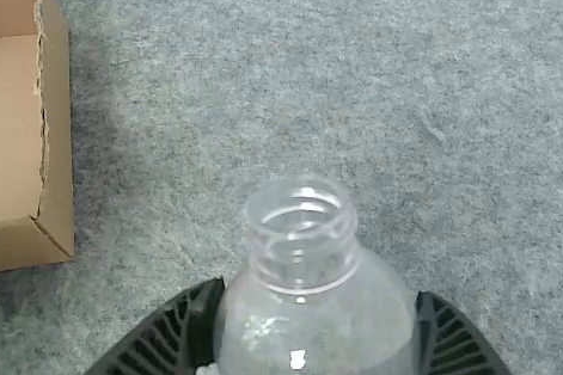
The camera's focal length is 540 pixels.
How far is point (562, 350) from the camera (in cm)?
26.3
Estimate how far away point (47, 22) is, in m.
0.29
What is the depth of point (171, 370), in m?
0.10
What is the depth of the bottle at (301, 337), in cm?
11.8
